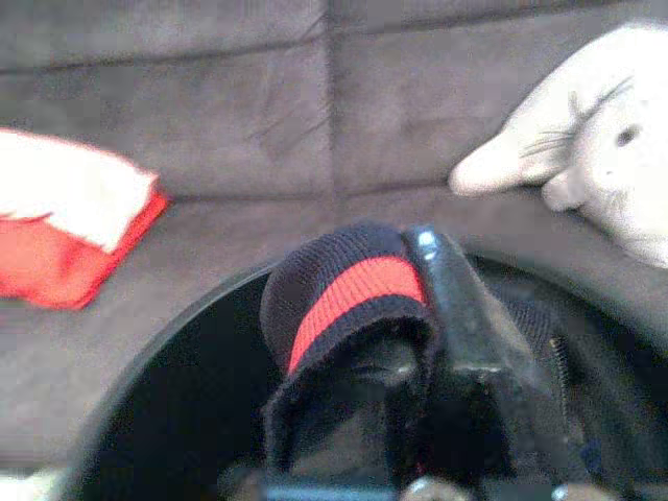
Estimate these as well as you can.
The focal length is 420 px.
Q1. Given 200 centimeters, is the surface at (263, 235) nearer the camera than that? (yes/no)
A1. Yes

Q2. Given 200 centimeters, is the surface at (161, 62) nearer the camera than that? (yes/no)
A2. Yes

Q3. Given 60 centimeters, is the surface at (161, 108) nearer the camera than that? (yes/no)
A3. No

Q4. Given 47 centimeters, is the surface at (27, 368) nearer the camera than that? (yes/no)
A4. No

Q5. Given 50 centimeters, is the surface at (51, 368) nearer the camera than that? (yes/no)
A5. No

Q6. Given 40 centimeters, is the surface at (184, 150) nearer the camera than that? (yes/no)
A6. No

